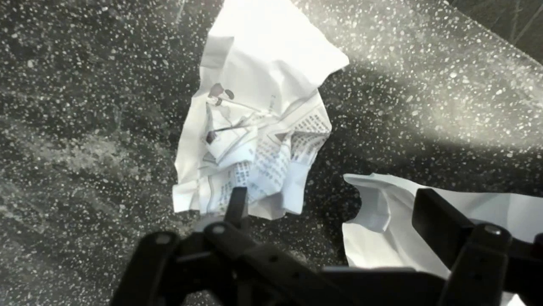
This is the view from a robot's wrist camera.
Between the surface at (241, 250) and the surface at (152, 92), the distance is 6.2in.
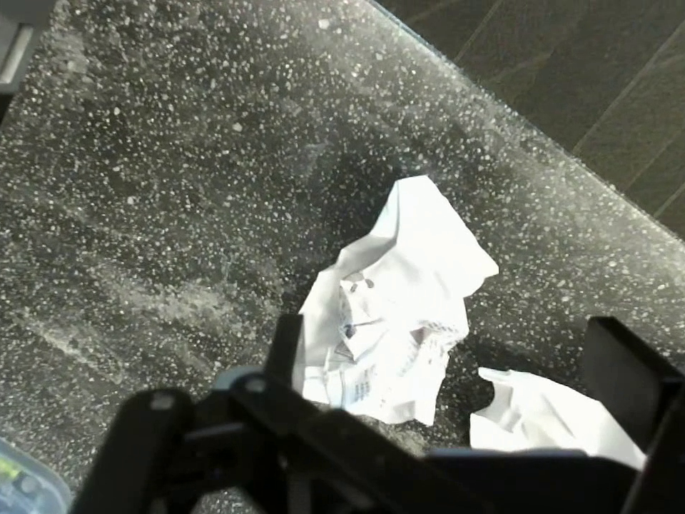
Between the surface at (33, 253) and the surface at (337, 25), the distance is 9.4in.
